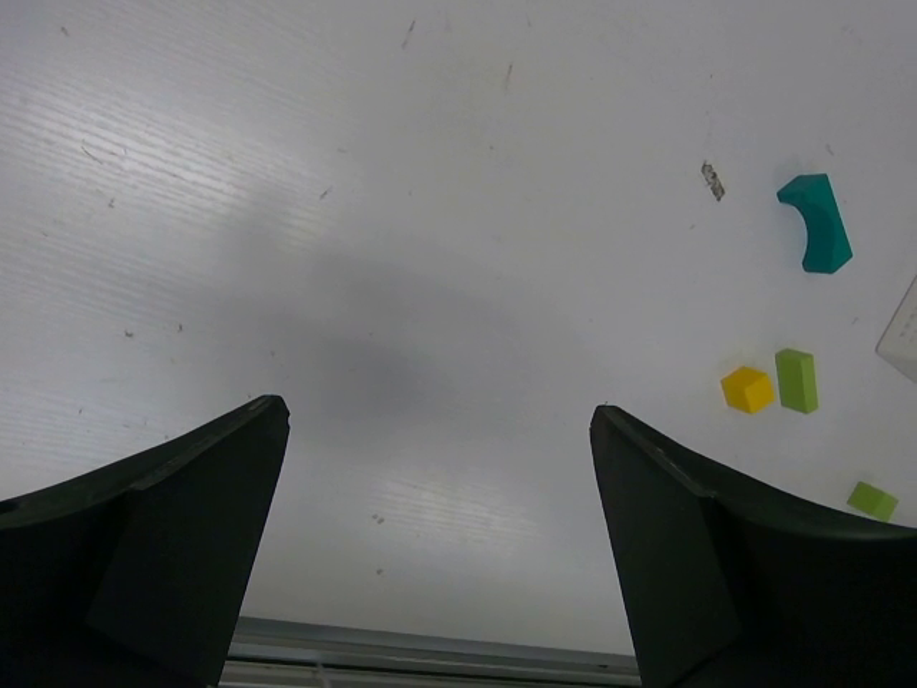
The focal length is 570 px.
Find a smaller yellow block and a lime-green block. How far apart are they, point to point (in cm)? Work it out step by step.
Smaller yellow block: at (747, 386), depth ≈ 43.4 cm
Lime-green block: at (794, 364), depth ≈ 45.3 cm
Offset across the image ≈ 5.1 cm
Depth offset = 45.3 - 43.4 = 1.9 cm
Straight-line distance = √(offset across the image² + depth offset²) = √(5.1² + 1.9²) = 5.4 cm
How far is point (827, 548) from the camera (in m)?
0.055
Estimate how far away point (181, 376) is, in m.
0.317
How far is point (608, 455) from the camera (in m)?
0.133
